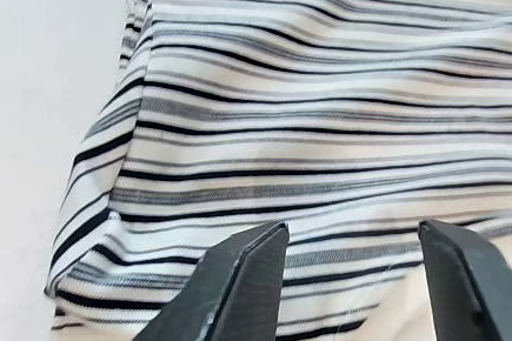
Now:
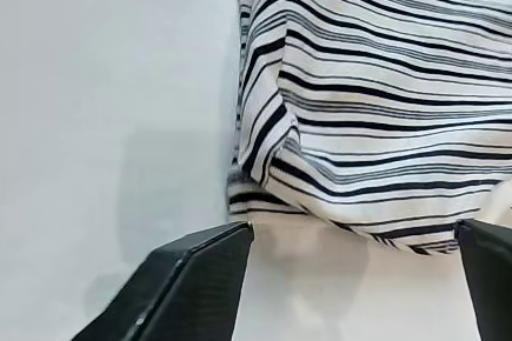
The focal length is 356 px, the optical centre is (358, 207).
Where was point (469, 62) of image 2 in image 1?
[408, 117]
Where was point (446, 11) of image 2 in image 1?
[388, 59]
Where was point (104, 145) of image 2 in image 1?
out of view
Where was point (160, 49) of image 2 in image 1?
[42, 121]
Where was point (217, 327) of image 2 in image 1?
on the gripper
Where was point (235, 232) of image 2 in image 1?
on the gripper
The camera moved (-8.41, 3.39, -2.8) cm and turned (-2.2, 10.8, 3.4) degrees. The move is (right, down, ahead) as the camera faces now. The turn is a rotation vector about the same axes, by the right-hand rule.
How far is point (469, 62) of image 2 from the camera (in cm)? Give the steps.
In image 1: (408, 117)
Lens distortion: small
Corrected for the turn = (408, 117) rotated by (2.2, -10.8, -3.4) degrees = (335, 102)
Shift in x = 335 - 469 = -134 px
Pixels from centre = 335 - 358 = -23 px
Depth = (focal length · move right - pixels from centre · move ahead) / shift = (356 · (-8.41) - (-23) · (-2.8)) / (-134) = (-2993.96 - 64.4) / (-134) = -3058.36 / (-134) = 22.8 cm
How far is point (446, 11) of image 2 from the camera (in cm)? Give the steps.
In image 1: (388, 59)
Lens distortion: small
Corrected for the turn = (388, 59) rotated by (2.2, -10.8, -3.4) degrees = (311, 42)
Shift in x = 311 - 446 = -135 px
Pixels from centre = 311 - 358 = -47 px
Depth = (focal length · move right - pixels from centre · move ahead) / shift = (356 · (-8.41) - (-47) · (-2.8)) / (-135) = (-2993.96 - 131.6) / (-135) = -3125.56 / (-135) = 23.2 cm
